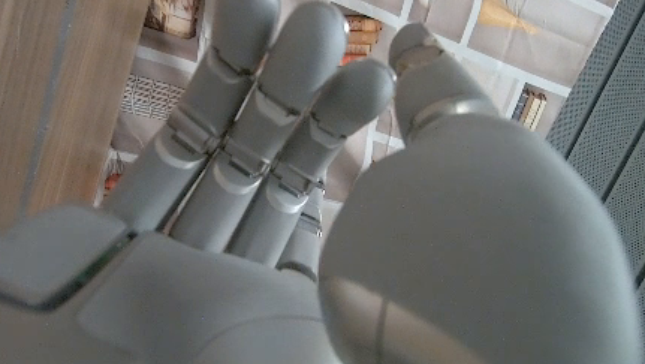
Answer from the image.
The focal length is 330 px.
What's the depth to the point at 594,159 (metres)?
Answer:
Approx. 1.40 m.
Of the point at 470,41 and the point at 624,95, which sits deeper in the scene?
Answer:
The point at 624,95.
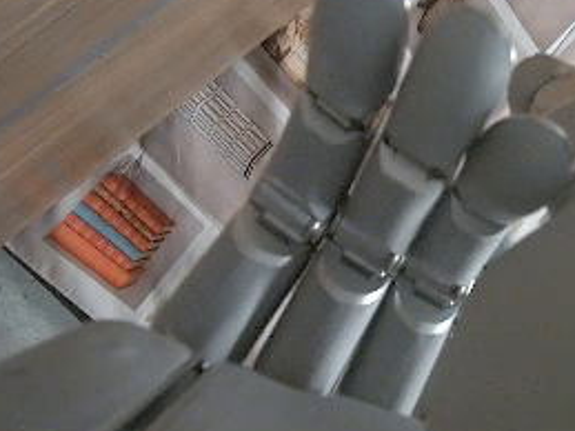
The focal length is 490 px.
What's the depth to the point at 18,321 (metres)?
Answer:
Approx. 0.76 m.
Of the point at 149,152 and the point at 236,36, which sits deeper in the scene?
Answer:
The point at 149,152.
